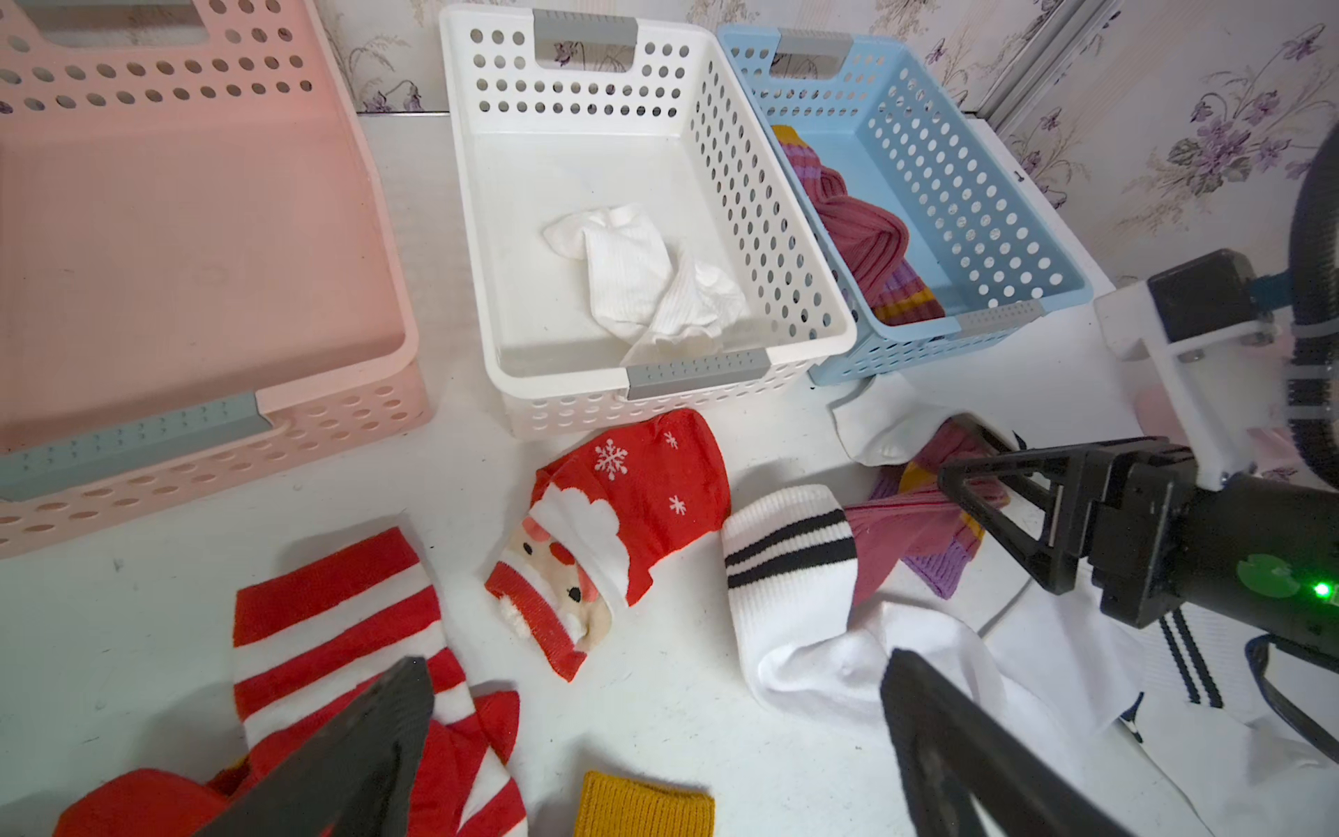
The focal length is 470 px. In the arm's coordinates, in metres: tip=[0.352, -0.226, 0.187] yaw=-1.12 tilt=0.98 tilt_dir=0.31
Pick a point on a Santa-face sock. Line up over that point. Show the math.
Santa-face sock: pixel (630, 498)
Spot straight below the gripper: (593, 682)
Gap right in the image ≈ 0.015 m
Gap up in the image ≈ 0.091 m
Image right, in the arm's axes = (cos(yaw), sin(yaw)) = (cos(-1.12), sin(-1.12)) = (0.436, -0.900)
Image up, in the arm's axes = (-sin(yaw), cos(yaw)) = (0.900, 0.436)
Move = gap right × image right + gap up × image up = 0.015 × (0.436, -0.900) + 0.091 × (0.900, 0.436) = (0.088, 0.026) m
Goal = tip + move = (0.352, -0.226) + (0.088, 0.026) = (0.440, -0.200) m
Length of the move = √(0.088² + 0.026²) = 0.092 m
Lined up before the move (within 0.02 m)? 0.092 ≥ 0.02, so no
